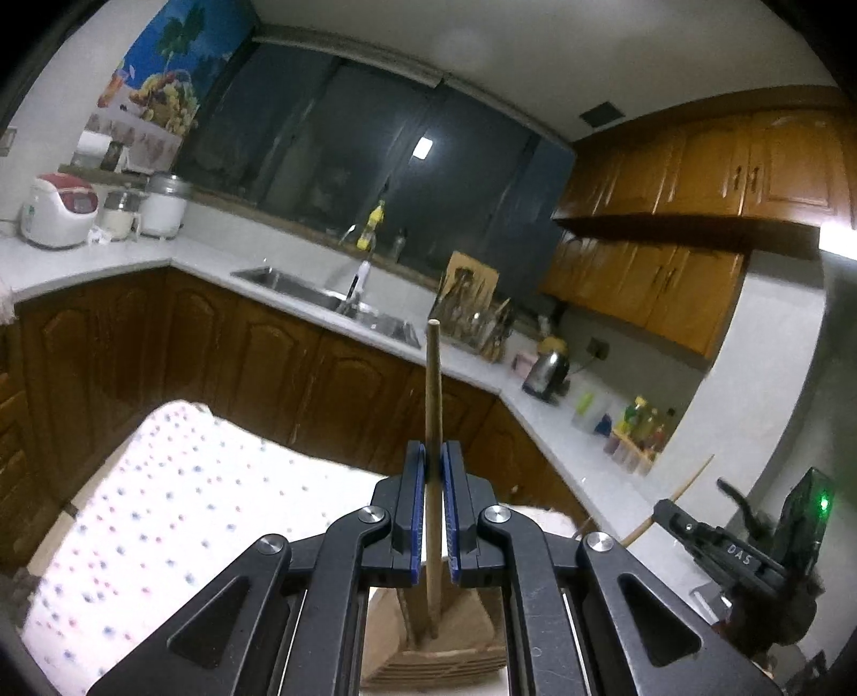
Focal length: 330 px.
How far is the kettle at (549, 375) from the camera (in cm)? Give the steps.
Physical span ~ 15.0 cm
Opposite edges: (532, 366), (562, 382)
Apparent span = sqrt((562 - 532)**2 + (382 - 366)**2) = 34 px
Depth = focal length * physical span / apparent span = 330 * 15.0 / 34 = 145.6 cm
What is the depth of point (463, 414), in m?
1.314
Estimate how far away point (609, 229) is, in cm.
131.0
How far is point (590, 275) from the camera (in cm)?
141.8
